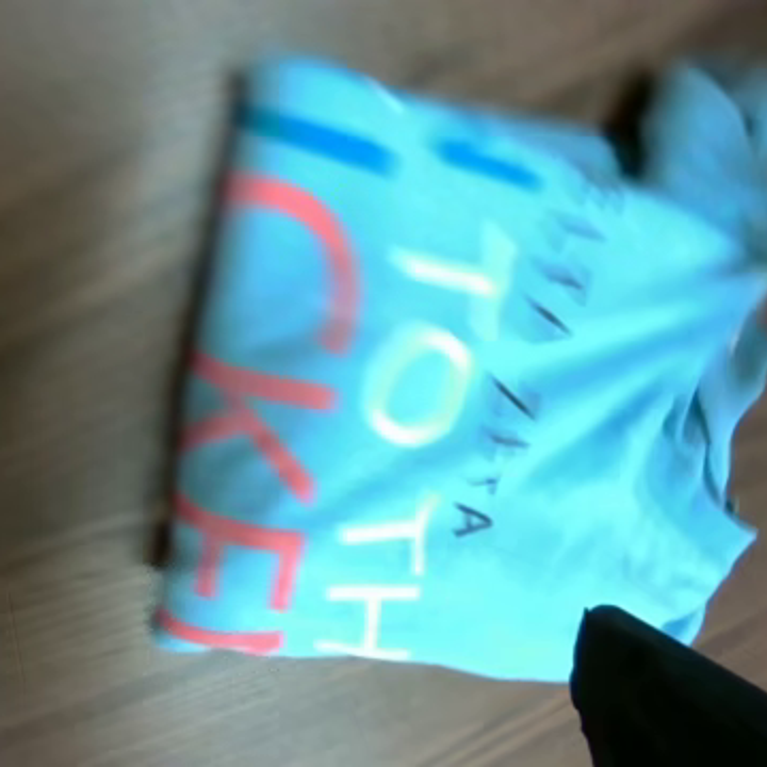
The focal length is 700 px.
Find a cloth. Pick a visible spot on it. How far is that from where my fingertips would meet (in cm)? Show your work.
Where the fingertips would meet: at (274, 629), depth ~ 9.5 cm
Cloth: at (480, 363), depth ~ 23.3 cm
Forward = object depth - fingertip depth = 23.3 - 9.5 = 13.8 cm
Right of the fingertips ~ 6.8 cm
Down from the fingertips ~ -4.1 cm
Straight-line distance = sqrt(forward**2 + right**2 + down**2) = sqrt(13.8**2 + 6.8**2 + (-4.1)**2) = 15.9 cm
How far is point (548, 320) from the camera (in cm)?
23.6
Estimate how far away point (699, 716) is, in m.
0.068
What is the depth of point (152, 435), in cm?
24.0
